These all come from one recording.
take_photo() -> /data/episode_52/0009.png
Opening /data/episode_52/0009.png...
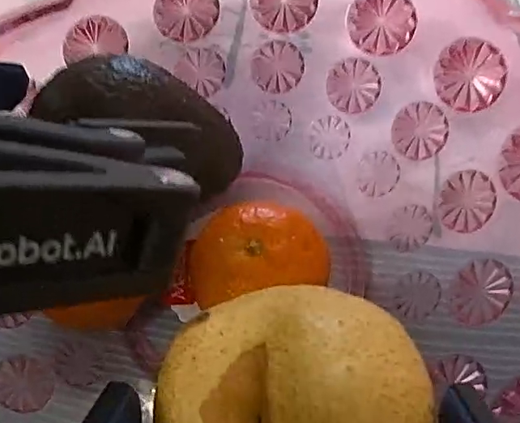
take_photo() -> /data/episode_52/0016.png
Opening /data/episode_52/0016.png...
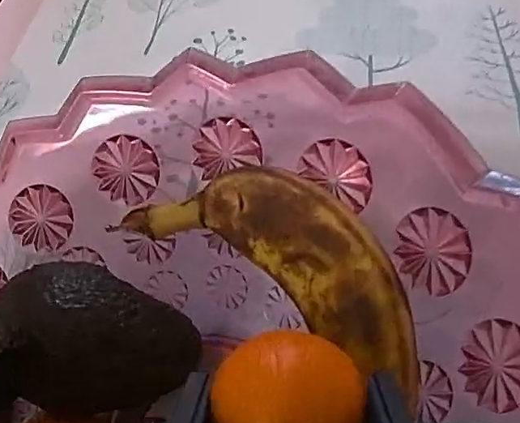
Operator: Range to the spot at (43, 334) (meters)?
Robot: 0.153
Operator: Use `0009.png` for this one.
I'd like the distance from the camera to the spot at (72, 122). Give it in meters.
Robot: 0.158
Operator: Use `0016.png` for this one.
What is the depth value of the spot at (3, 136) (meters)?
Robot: 0.188
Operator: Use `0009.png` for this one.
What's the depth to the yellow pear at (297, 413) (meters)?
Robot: 0.097
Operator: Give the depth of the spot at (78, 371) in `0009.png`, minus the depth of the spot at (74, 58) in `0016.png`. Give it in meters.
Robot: -0.141
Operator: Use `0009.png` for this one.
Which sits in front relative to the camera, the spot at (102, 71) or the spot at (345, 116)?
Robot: spot at (102, 71)
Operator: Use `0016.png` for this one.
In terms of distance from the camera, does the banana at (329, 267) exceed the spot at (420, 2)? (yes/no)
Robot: no
